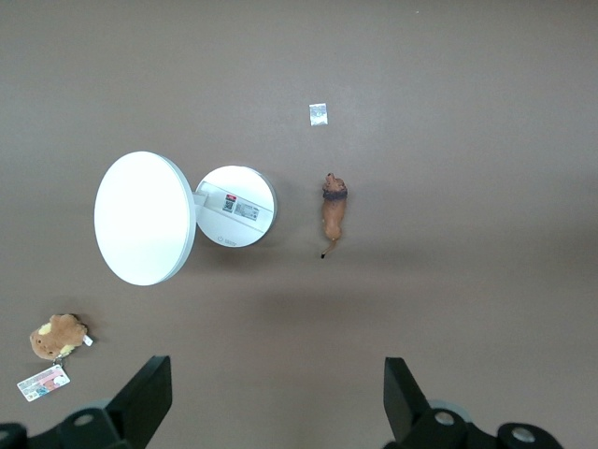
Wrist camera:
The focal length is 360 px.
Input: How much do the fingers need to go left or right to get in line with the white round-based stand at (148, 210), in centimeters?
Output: Left: 12.4 centimeters.
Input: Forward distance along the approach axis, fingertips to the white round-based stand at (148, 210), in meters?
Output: ~0.156 meters.
